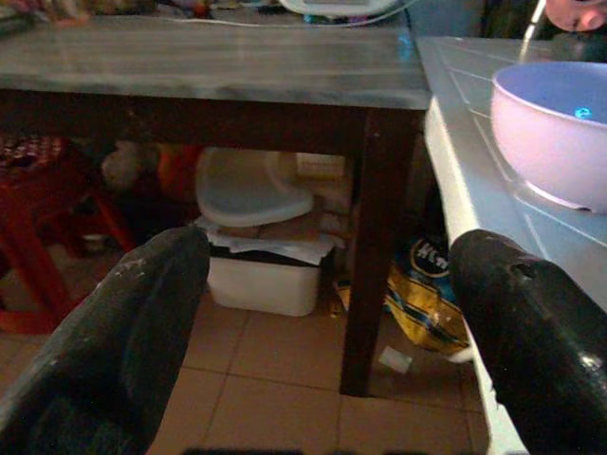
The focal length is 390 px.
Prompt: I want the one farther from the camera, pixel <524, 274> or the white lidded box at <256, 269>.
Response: The white lidded box at <256, 269>

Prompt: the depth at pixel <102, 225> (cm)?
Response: Around 104.1 cm

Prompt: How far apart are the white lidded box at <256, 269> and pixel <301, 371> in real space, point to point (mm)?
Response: Around 259 mm

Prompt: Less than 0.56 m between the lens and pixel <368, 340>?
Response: No

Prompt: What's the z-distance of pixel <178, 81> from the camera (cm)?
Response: Around 44.8 cm

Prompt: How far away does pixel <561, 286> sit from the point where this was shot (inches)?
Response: Around 2.7 in

